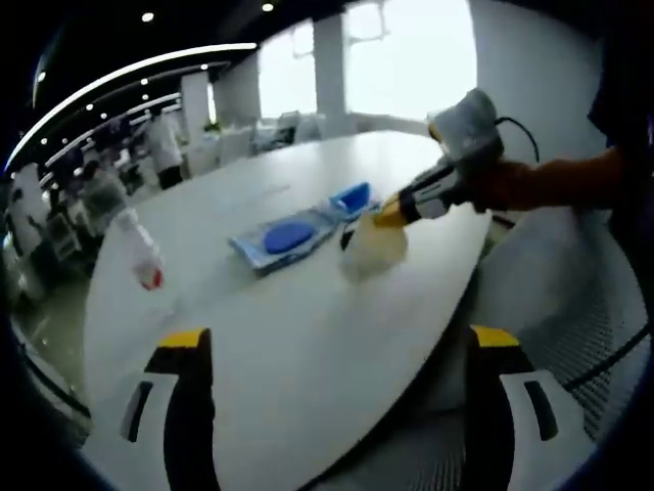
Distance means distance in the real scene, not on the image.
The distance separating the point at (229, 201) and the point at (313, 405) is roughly 24in.
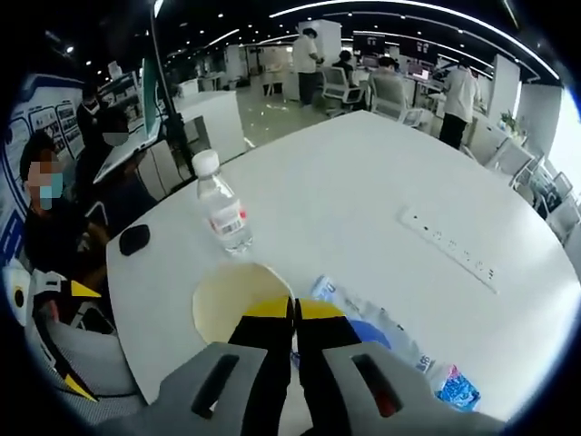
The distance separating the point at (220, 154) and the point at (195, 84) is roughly 52in.
